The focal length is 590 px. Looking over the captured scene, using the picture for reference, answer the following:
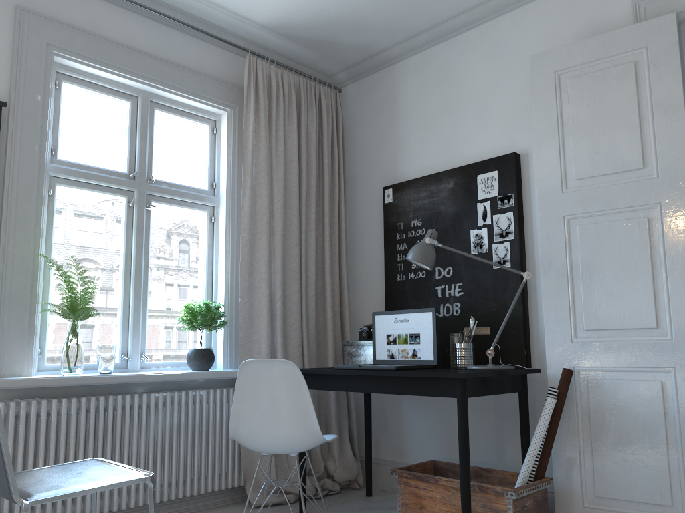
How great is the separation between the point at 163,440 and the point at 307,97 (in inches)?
90.8

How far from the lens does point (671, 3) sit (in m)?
2.71

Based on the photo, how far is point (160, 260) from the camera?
3414mm

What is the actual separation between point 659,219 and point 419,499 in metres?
1.67

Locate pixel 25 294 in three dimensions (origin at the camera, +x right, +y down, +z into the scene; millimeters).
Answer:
(-1474, 125, 2760)

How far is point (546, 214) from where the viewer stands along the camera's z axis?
2.91 metres

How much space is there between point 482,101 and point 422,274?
41.8 inches

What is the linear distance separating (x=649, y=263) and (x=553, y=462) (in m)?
1.01

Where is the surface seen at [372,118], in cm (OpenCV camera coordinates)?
(20, -102, 406)

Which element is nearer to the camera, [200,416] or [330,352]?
[200,416]

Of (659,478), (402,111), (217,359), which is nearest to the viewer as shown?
(659,478)

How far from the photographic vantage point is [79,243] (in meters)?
3.10

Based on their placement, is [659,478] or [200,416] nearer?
[659,478]

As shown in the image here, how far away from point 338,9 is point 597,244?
1.96 metres

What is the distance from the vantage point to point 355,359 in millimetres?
3458

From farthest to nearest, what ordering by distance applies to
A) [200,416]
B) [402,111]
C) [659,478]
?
[402,111] → [200,416] → [659,478]

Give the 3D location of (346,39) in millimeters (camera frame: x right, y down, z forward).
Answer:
(28, -1453, 3769)

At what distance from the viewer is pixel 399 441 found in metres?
3.64

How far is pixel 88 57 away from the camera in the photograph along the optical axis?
10.2 feet

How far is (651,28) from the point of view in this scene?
2.71 meters

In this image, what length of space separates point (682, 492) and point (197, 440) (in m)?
2.29

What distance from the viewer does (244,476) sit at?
10.8 feet

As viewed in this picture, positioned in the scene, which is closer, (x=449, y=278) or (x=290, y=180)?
(x=449, y=278)
